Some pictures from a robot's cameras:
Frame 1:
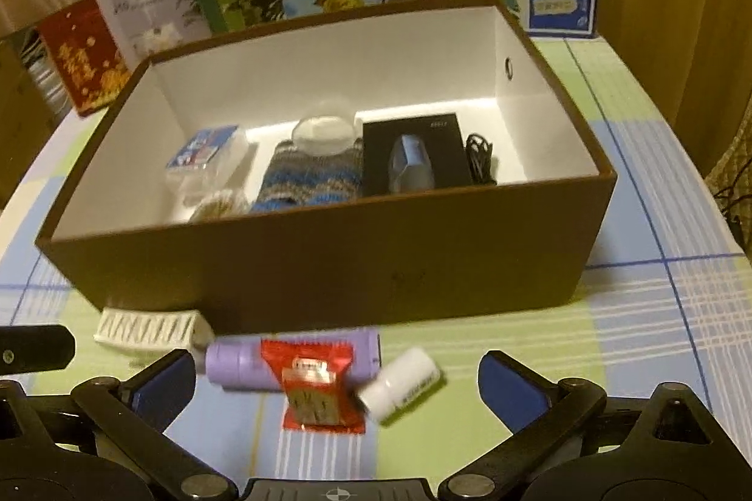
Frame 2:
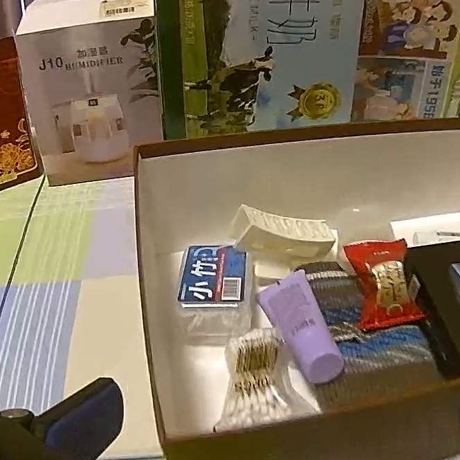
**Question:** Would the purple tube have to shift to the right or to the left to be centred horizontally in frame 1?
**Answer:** right

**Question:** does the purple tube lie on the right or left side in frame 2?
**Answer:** right

